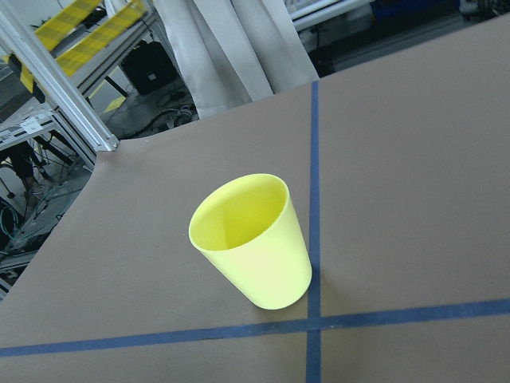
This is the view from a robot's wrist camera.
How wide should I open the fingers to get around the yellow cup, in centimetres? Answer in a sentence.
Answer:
Width-wise, the yellow cup comes in at 6.6 centimetres.
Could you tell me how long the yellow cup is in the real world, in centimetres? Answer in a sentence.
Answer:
Judging from the image, the yellow cup is about 10.1 centimetres long.
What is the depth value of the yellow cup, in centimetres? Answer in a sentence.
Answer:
From where the picture was taken, the yellow cup is about 30.5 centimetres away.
